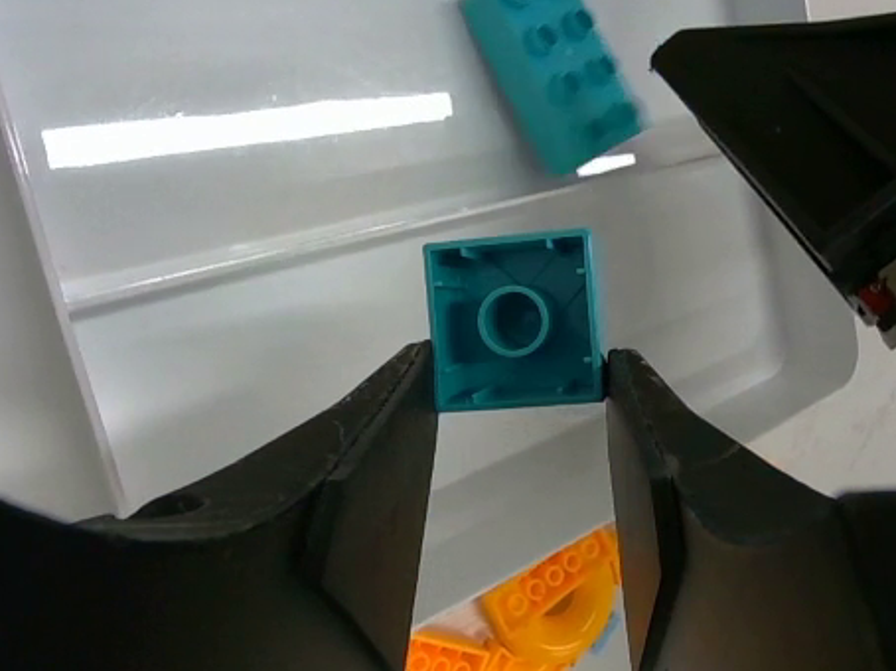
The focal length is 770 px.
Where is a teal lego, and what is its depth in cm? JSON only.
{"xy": [535, 32], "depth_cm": 23.8}
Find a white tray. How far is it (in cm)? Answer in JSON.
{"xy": [237, 279], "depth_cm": 20.8}
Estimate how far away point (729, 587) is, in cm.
4.8
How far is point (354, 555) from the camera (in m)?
0.08
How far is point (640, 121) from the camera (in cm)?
26.0
